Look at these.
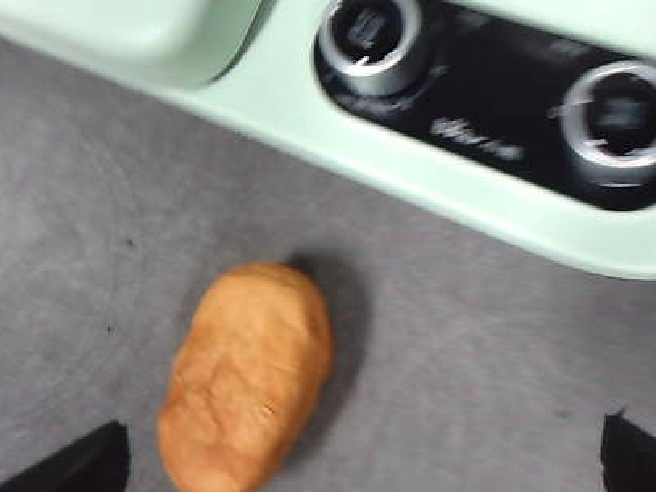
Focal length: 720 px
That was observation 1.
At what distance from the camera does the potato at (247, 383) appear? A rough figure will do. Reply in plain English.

The depth of the potato at (247, 383) is 0.26 meters.

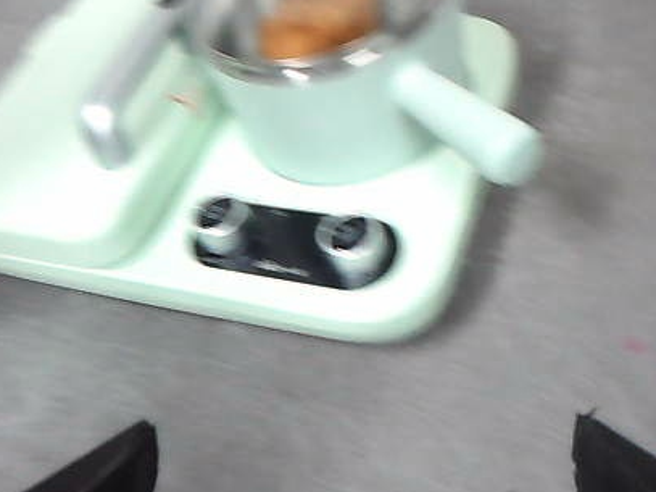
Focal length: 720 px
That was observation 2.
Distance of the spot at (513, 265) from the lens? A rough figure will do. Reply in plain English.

Seen from the camera, the spot at (513, 265) lies at a depth of 0.44 meters.

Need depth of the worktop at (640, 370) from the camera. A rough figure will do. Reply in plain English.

The z-distance from the camera to the worktop at (640, 370) is 0.38 meters.

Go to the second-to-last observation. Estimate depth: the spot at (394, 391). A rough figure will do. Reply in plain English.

The distance from the camera to the spot at (394, 391) is 0.29 meters.

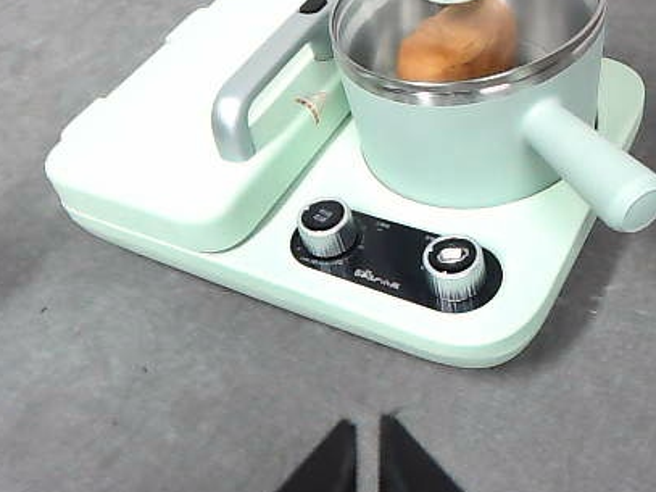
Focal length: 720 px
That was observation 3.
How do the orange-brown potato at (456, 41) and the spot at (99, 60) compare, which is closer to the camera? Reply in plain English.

Weighing the orange-brown potato at (456, 41) against the spot at (99, 60) for camera distance, the nearer is the orange-brown potato at (456, 41).

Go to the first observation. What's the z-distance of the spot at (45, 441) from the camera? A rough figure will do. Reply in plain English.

Measured from the camera, the spot at (45, 441) is 0.34 meters away.

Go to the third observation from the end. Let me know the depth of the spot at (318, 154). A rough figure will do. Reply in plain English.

Measured from the camera, the spot at (318, 154) is 0.26 meters away.

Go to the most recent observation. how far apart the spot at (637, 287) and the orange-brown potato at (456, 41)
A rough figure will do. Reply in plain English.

The straight-line distance between the spot at (637, 287) and the orange-brown potato at (456, 41) is 0.19 meters.

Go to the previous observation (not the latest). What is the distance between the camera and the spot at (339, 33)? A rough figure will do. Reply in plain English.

The z-distance from the camera to the spot at (339, 33) is 0.41 meters.

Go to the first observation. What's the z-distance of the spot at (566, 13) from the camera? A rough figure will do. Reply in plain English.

From the lens, the spot at (566, 13) is about 0.24 meters away.

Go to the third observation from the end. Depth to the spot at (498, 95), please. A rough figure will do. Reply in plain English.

Looking through the camera, the spot at (498, 95) is about 0.24 meters away.

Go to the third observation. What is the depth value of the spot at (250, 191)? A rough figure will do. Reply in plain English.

The photo places the spot at (250, 191) at a depth of 0.45 meters.

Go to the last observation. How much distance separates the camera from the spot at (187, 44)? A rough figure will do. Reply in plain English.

The spot at (187, 44) has a depth from the camera of 0.58 meters.

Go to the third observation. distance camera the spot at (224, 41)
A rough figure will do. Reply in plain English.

Looking through the camera, the spot at (224, 41) is about 0.57 meters away.

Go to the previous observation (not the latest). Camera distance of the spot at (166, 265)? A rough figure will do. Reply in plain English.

The scene depth at the spot at (166, 265) is 0.44 meters.

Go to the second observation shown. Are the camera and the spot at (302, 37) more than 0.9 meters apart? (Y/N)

N

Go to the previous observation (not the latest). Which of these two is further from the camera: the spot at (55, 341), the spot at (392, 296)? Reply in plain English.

Looking at the spot at (55, 341) and the spot at (392, 296), the one further back is the spot at (55, 341).

